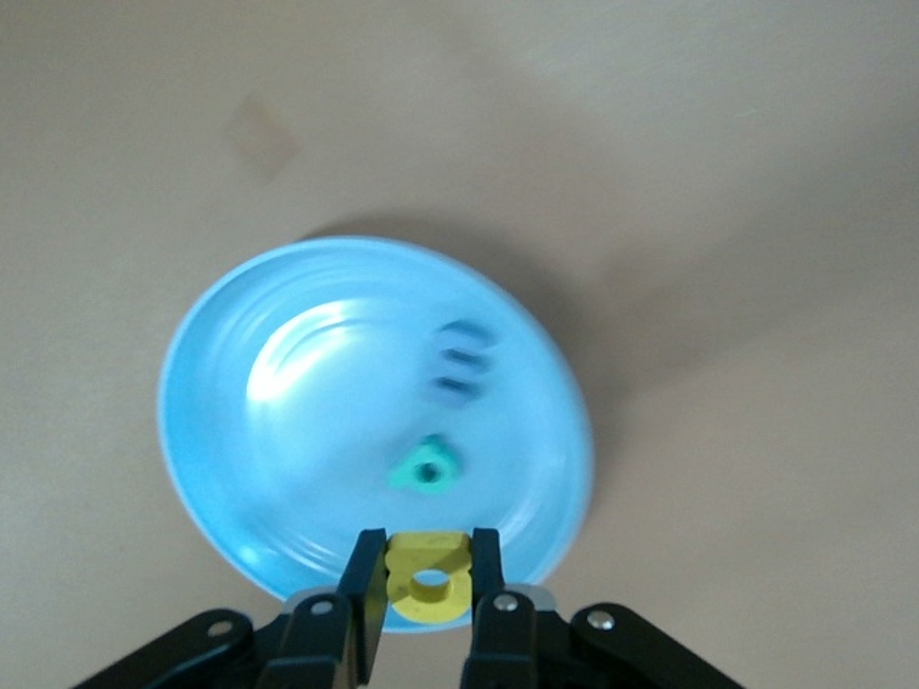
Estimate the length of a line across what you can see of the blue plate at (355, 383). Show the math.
True size ≈ 19.3 cm
Edge pixels: (160, 427), (581, 400)
Size in the image = √((581 - 160)² + (427 - 400)²) = 422 px
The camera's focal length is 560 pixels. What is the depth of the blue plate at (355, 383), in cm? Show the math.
Distance = focal length · true size / size in the image = 560 · 19.3 / 422 = 25.6 cm
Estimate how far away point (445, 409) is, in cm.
25.8
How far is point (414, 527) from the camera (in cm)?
28.2
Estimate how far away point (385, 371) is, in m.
0.256
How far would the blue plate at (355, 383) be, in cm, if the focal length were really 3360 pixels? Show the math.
Distance = focal length · true size / size in the image = 3360 · 19.3 / 422 = 153.7 cm
